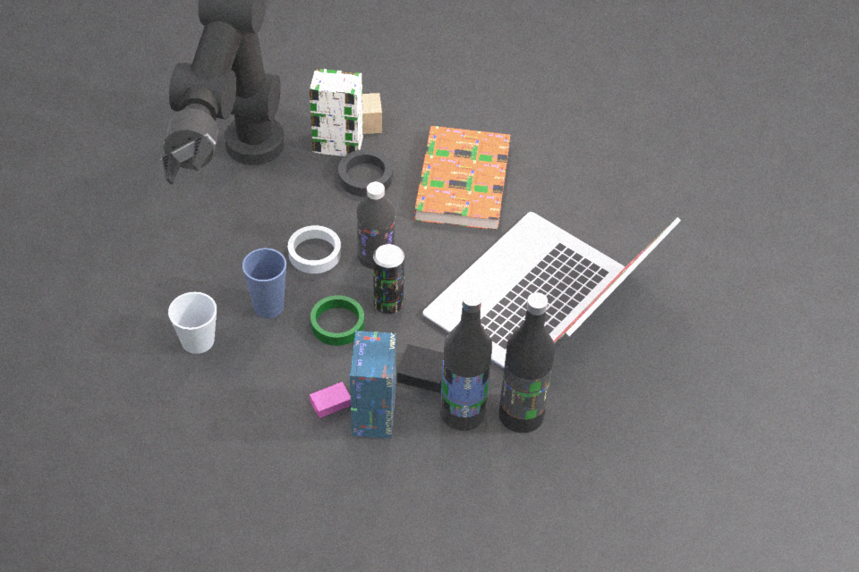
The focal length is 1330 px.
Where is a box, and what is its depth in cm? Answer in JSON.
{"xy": [421, 368], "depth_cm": 224.4}
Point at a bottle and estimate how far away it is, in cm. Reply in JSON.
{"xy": [466, 368], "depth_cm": 206.6}
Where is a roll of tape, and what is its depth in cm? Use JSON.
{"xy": [360, 159], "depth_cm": 258.2}
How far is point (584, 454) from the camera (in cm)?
217.6
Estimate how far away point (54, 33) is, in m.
2.816
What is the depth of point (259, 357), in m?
2.285
